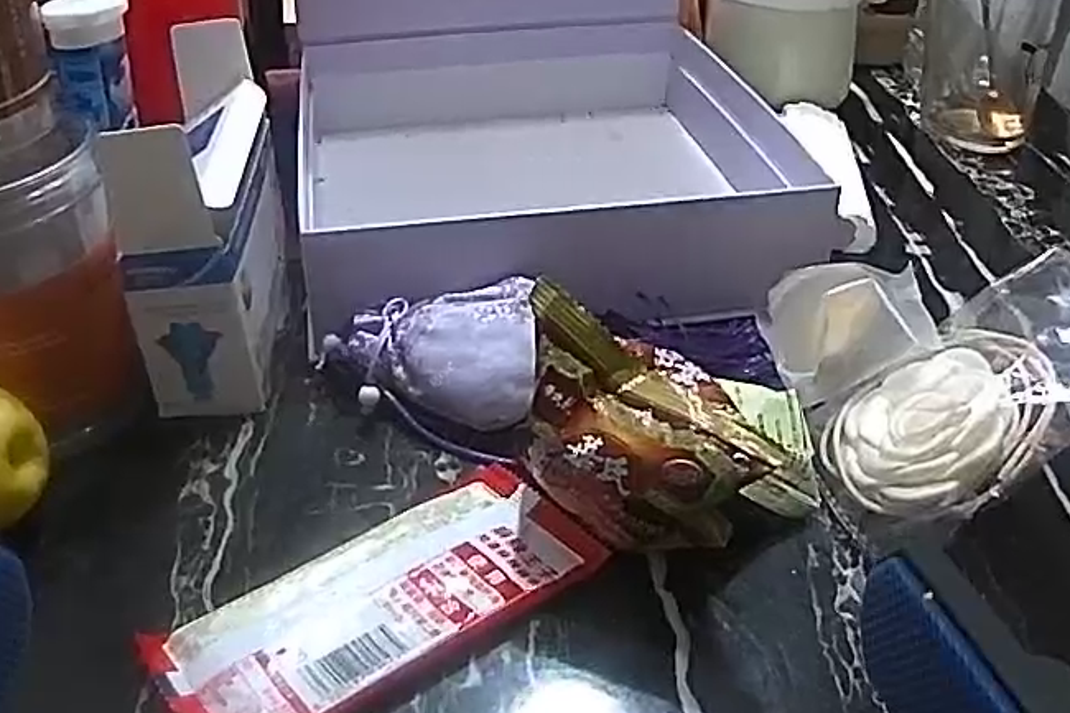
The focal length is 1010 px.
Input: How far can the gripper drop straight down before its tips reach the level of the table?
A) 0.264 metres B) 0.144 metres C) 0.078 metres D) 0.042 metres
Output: B)
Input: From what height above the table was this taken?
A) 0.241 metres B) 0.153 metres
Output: A)
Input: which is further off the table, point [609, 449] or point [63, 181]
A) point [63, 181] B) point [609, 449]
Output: A)
